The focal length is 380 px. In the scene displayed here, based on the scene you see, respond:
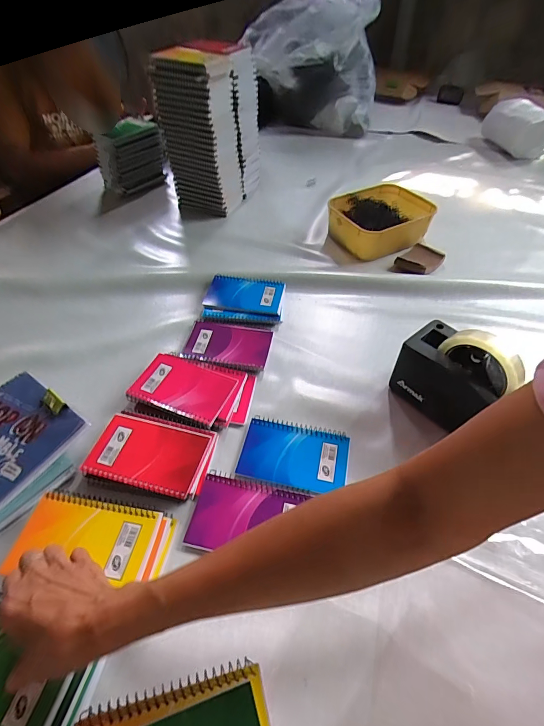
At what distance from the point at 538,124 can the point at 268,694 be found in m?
1.456

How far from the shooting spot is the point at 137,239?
0.813 meters

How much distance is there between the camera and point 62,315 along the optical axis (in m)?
0.653

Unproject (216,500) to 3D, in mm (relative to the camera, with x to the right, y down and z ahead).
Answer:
(-63, 158, 432)

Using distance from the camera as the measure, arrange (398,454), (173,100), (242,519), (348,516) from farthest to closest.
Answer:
1. (173,100)
2. (398,454)
3. (242,519)
4. (348,516)

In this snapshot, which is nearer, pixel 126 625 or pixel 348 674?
pixel 126 625

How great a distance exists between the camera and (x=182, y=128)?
0.781 metres

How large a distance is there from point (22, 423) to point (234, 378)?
0.886 feet

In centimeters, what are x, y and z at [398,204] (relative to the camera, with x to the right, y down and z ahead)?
(28.7, -36.2, 86.0)

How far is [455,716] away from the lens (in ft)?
1.030

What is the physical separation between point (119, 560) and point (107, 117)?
1410 mm

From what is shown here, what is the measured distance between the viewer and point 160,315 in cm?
65.4

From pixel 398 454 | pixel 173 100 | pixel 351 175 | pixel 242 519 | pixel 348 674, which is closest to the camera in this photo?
pixel 348 674

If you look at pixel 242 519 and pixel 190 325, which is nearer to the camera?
pixel 242 519

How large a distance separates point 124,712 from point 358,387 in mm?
415

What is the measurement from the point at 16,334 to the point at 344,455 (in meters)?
0.540

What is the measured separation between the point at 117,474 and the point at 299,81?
1.297 meters

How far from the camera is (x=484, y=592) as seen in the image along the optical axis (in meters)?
0.374

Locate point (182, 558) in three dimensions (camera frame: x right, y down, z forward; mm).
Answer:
(-93, 204, 392)

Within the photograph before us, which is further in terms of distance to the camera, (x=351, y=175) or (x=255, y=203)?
(x=351, y=175)

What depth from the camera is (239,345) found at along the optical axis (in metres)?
0.585

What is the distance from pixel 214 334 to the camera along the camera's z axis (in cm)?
60.5

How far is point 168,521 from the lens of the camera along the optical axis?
40.1cm
